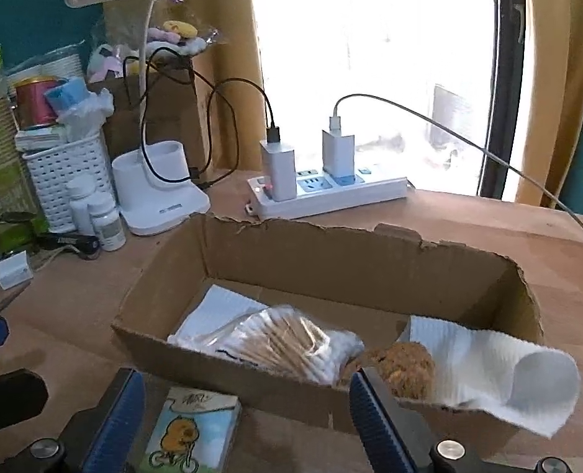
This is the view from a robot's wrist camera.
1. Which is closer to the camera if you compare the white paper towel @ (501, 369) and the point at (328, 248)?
the white paper towel @ (501, 369)
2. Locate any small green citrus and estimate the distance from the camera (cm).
I can't see the small green citrus here.
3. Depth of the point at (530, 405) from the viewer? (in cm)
about 14.5 cm
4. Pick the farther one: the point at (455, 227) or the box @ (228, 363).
the point at (455, 227)
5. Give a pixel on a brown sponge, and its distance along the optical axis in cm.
(405, 363), 19.5 cm
